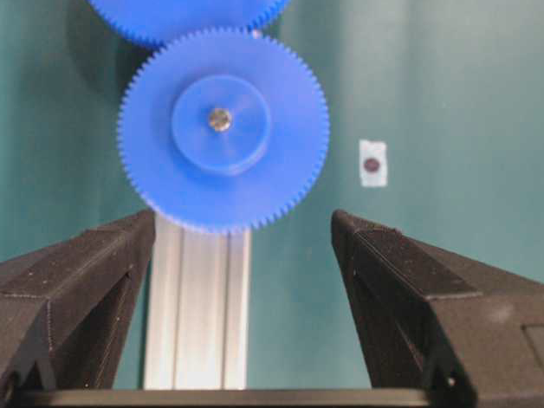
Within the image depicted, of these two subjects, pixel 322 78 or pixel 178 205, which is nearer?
pixel 178 205

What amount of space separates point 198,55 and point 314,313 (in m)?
0.182

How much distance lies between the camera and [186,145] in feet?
1.035

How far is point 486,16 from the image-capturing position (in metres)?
0.413

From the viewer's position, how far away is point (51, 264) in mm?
112

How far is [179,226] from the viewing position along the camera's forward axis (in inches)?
14.71

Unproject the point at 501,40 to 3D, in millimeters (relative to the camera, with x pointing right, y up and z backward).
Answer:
(170, 121, -408)

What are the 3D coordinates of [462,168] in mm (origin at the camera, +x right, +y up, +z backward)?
(133, 25, -388)

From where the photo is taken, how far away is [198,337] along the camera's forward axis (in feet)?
1.178

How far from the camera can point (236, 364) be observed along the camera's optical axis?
0.356 m

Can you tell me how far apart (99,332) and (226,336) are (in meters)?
0.235

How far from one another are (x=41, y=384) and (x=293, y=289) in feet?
0.937

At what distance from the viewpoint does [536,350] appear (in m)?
0.091

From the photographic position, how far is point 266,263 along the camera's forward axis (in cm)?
37.5

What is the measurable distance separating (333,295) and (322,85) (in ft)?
0.497

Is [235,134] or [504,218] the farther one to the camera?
[504,218]

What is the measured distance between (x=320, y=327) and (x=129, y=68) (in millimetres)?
235

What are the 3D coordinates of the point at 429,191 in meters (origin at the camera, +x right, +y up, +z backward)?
(0.109, 0.008, -0.384)

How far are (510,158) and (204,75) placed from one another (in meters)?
0.221

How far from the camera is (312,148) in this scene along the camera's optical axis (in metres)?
0.328
